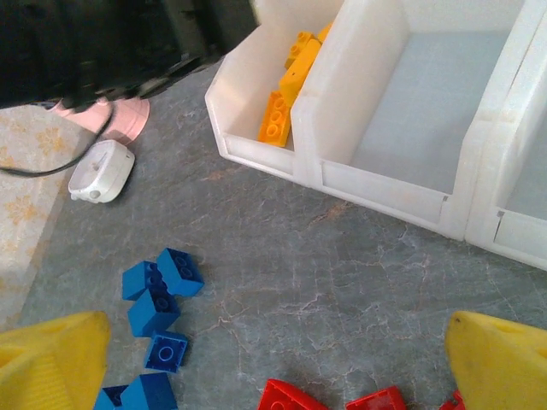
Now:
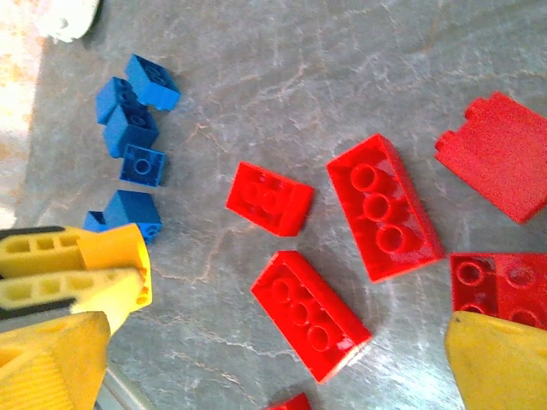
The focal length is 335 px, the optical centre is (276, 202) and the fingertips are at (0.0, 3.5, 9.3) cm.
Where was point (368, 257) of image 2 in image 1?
out of view
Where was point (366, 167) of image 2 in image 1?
out of view
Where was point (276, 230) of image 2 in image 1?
out of view
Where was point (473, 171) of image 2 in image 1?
out of view
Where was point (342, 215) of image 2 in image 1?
out of view
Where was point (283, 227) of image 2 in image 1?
out of view
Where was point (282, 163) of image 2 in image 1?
[301, 377]
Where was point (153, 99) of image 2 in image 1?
[181, 291]
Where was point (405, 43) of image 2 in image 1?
[400, 301]
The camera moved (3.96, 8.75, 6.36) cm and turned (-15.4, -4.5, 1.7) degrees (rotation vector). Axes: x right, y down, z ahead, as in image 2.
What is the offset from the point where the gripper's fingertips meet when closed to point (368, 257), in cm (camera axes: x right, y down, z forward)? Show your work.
In image 1: out of view, so can't triangulate
Depth by eye ≈ 15.7 cm
Right of the camera = (x − centre x) × depth / focal length = (368 − 276) × 15.7 / 335 = 4.3 cm
Down from the camera = (y − centre y) × depth / focal length = (257 − 202) × 15.7 / 335 = 2.6 cm
Offset = (right, down, depth) − fingertips = (4.3, 2.6, 15.7) − (0.0, 3.5, 9.3) = (4.3, -0.9, 6.4) cm
Would closing now pinch that exact spot? no
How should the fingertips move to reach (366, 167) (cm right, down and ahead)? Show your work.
In image 1: out of view, so can't triangulate
Depth by eye ≈ 16.3 cm
Right of the camera = (x − centre x) × depth / focal length = (366 − 276) × 16.3 / 335 = 4.4 cm
Down from the camera = (y − centre y) × depth / focal length = (167 − 202) × 16.3 / 335 = -1.7 cm
Offset = (right, down, depth) − fingertips = (4.4, -1.7, 16.3) − (0.0, 3.5, 9.3) = (4.4, -5.2, 7.0) cm
Would closing now pinch that exact spot? no
